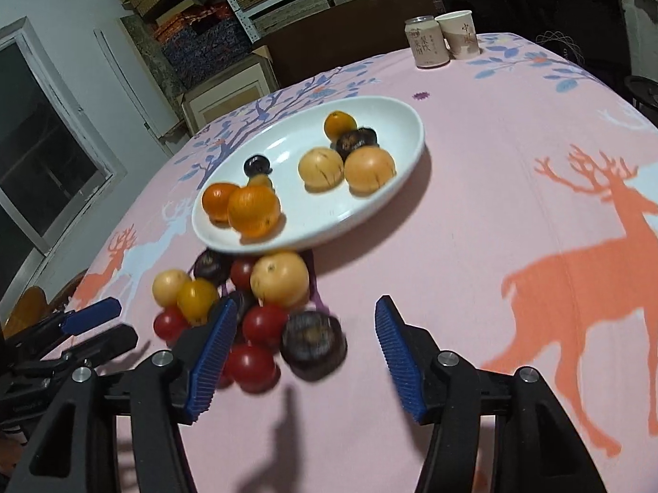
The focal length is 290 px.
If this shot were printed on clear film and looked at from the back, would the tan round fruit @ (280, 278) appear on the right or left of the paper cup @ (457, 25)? right
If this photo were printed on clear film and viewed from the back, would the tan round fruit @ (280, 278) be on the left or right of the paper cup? right
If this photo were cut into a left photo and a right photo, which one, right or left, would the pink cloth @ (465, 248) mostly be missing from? left
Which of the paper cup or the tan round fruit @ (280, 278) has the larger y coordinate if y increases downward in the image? the tan round fruit
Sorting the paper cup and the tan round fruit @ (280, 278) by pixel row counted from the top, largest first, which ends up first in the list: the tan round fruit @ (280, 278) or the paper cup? the tan round fruit
